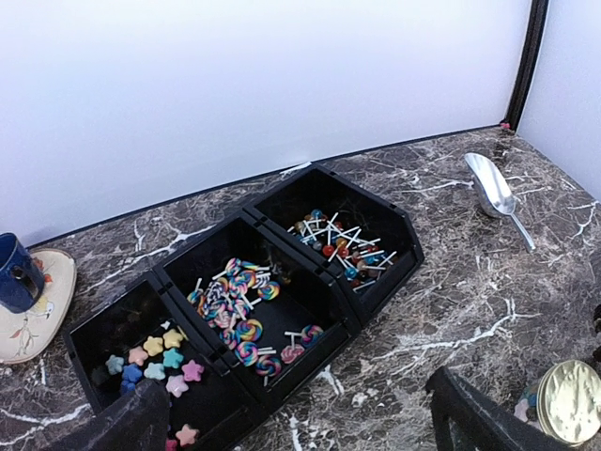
measured depth of the surface at 161,245 = 43.7cm
measured depth of the surface at 179,396 = 28.1cm
measured depth of the surface at 161,228 = 46.1cm
measured depth of the surface at 272,415 = 27.2cm
